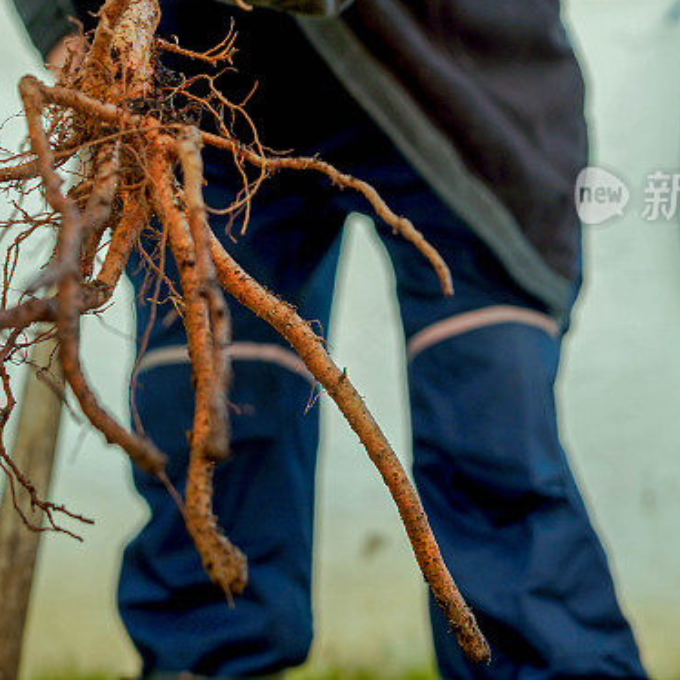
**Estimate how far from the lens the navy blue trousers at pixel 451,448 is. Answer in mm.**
1622 millimeters

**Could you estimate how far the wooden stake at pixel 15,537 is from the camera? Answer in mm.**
1545 millimeters

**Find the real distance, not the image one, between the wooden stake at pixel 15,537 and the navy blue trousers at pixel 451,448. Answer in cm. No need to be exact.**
52 centimeters

